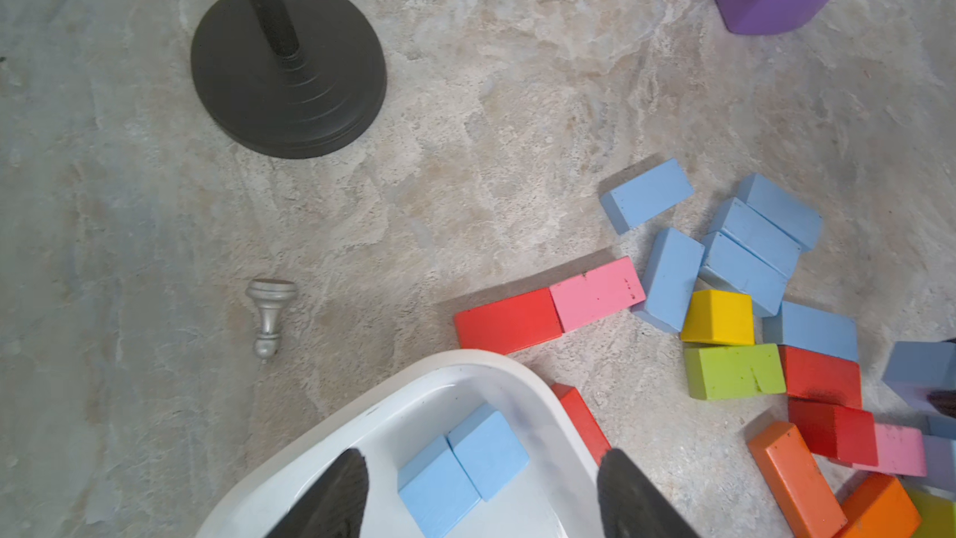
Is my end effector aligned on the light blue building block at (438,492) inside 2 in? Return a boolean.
False
